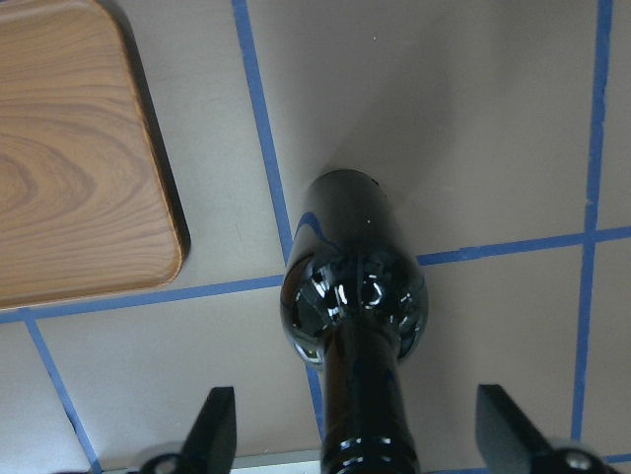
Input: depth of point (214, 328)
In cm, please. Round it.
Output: 41
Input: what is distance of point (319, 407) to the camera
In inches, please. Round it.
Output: 17
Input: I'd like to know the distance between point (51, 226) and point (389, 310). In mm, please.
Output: 304
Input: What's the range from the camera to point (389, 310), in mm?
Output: 199
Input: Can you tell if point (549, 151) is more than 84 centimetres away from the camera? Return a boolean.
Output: False
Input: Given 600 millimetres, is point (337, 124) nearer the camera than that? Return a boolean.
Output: True
